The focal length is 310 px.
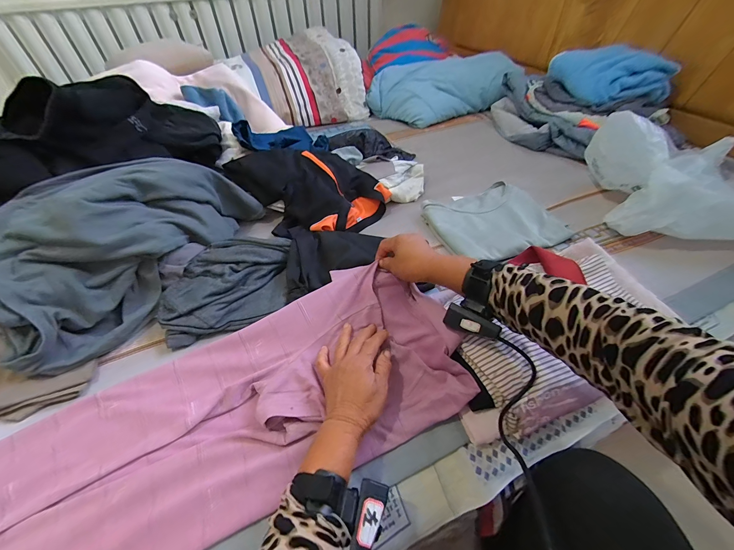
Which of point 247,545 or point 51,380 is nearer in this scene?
point 247,545

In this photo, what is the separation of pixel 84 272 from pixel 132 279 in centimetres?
6.4

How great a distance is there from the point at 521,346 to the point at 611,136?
507 mm

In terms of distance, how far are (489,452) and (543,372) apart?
0.126m

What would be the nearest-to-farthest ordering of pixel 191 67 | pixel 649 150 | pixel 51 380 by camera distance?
1. pixel 51 380
2. pixel 649 150
3. pixel 191 67

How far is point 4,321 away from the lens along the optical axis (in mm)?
435

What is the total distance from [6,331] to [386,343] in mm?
547

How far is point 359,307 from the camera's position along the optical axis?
0.484 m

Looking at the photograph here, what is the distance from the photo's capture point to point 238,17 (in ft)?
4.697

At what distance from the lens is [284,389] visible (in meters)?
0.436

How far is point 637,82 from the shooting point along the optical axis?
753 millimetres

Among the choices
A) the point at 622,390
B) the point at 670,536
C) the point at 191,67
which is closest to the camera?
the point at 622,390

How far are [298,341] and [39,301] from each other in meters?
0.386

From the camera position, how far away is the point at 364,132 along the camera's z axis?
2.848ft

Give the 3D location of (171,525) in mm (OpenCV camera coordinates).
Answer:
(-217, 278, 346)

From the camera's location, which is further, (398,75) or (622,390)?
(398,75)

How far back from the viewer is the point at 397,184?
773 mm

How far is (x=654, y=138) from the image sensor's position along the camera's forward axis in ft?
1.843

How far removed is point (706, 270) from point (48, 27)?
232.0 cm

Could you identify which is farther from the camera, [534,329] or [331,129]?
[331,129]

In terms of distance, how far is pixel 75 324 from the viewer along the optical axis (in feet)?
1.603

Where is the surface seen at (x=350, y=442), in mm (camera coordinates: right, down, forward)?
(-18, 184, 342)

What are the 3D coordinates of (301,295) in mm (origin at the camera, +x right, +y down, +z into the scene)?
(-113, 36, 539)
